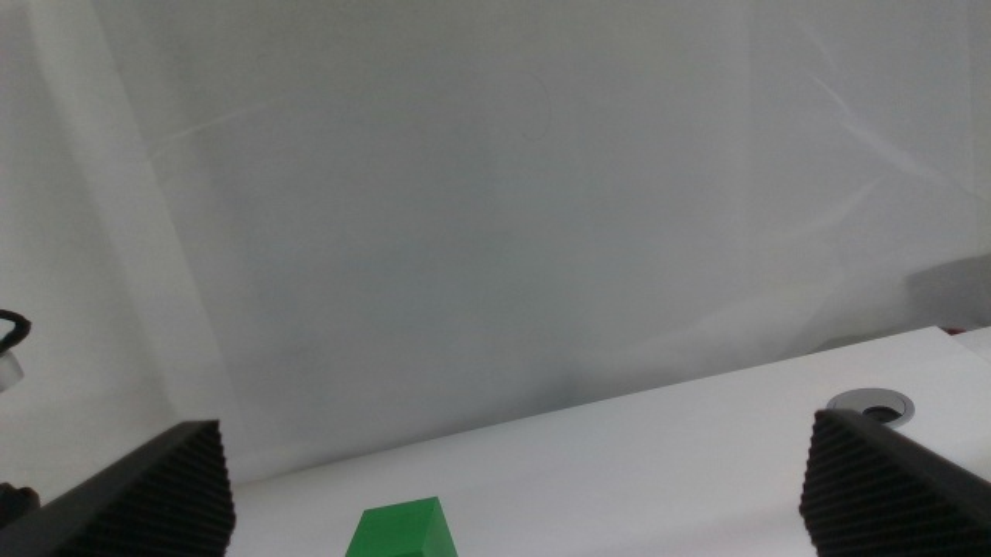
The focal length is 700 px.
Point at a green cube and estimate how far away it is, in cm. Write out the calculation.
Pixel: (401, 531)
Edge pixels: (358, 526), (448, 526)
Apparent size = 448 - 358 = 90 px
Actual size ≈ 5.5 cm
Depth = focal length * actual size / apparent size = 700 * 5.5 / 90 = 42.8 cm
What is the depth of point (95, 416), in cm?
61.4
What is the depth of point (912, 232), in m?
0.599
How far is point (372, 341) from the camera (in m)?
0.603
